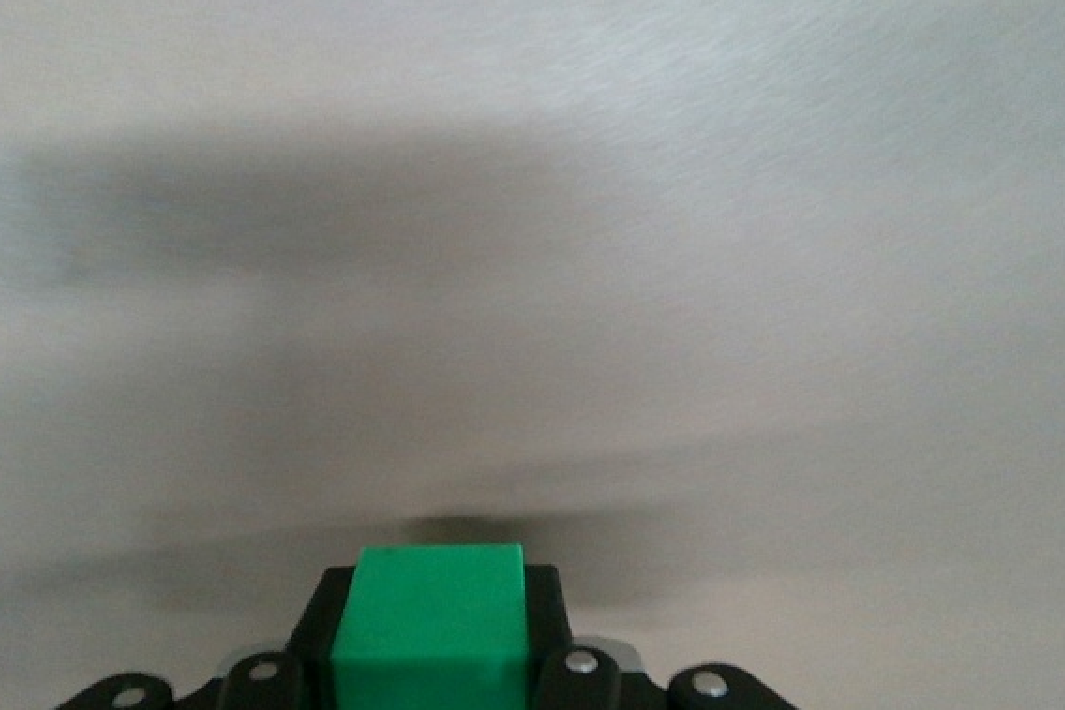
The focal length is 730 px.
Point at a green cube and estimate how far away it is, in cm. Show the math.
Location: (430, 656)
Endpoints: (330, 665), (527, 665)
Apparent span = 527 - 330 = 197 px
Real span ≈ 3.4 cm
Depth = focal length · real span / apparent span = 730 · 3.4 / 197 = 12.6 cm
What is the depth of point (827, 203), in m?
0.154
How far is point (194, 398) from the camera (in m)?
0.163
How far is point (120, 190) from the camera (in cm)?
15.1
